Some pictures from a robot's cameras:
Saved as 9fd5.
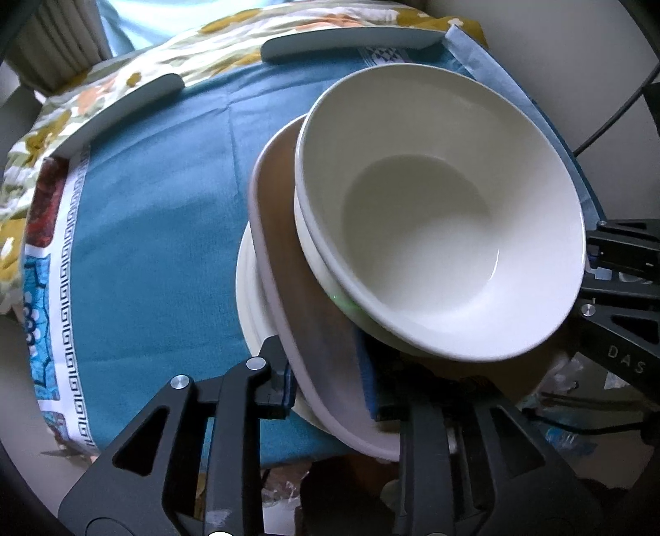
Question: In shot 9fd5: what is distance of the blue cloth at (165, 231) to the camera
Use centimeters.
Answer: 18.5 cm

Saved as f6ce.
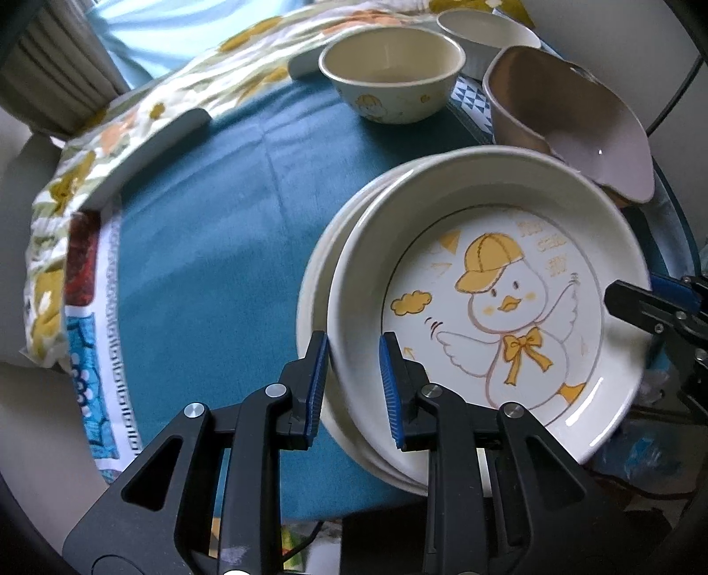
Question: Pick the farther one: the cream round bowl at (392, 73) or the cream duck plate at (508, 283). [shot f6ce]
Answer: the cream round bowl

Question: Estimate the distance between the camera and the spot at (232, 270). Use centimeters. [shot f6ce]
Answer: 20.2 cm

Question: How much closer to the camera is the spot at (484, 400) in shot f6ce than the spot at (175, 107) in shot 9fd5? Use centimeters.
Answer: 12.9 cm

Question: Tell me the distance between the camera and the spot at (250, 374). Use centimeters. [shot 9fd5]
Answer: 7.3 cm

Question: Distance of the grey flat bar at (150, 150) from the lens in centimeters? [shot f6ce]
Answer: 25.0 cm

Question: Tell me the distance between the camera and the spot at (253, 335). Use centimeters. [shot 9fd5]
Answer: 11.8 cm

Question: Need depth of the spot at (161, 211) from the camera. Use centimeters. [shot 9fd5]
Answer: 19.1 cm

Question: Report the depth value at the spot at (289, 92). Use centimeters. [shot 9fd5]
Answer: 23.6 cm

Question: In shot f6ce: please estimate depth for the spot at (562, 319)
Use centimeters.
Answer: 11.0 cm

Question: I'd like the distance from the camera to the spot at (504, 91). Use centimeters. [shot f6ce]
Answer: 17.0 cm

